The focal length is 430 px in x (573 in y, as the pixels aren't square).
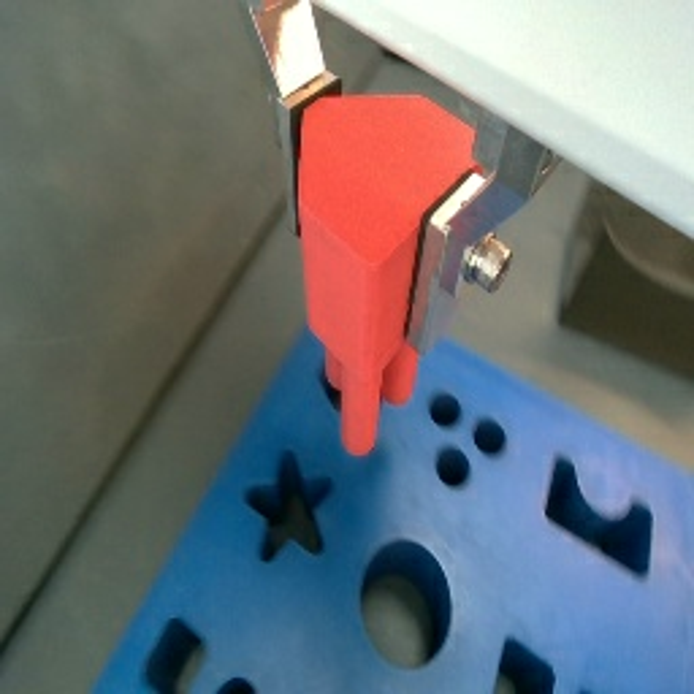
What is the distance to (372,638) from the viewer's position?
0.23 m

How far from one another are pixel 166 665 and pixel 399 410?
15.0 cm

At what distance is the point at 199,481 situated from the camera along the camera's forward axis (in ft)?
0.89

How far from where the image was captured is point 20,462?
9.15 inches

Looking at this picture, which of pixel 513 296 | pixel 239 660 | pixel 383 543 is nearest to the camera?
pixel 239 660

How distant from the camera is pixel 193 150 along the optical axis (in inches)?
12.94

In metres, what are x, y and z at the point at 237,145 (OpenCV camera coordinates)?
(-0.087, -0.132, 0.362)

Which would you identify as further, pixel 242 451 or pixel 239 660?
pixel 242 451

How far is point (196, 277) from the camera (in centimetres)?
32.5

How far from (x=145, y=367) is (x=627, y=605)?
294 millimetres

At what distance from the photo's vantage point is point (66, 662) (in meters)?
0.23

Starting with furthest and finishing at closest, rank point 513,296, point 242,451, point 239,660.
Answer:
point 513,296, point 242,451, point 239,660

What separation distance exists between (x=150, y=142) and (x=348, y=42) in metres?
0.28

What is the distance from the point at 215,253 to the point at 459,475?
0.23 m

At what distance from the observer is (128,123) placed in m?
0.29

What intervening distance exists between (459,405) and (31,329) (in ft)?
0.81

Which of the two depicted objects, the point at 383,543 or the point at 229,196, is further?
the point at 229,196

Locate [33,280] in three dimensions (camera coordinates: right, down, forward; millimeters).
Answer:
(-177, -30, 244)

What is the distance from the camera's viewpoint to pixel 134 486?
0.27m

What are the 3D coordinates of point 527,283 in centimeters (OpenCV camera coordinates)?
(15.7, -4.2, 35.2)

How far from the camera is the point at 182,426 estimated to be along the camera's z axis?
0.29 m

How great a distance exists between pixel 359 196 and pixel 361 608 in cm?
18.2

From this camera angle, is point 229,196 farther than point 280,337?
Yes
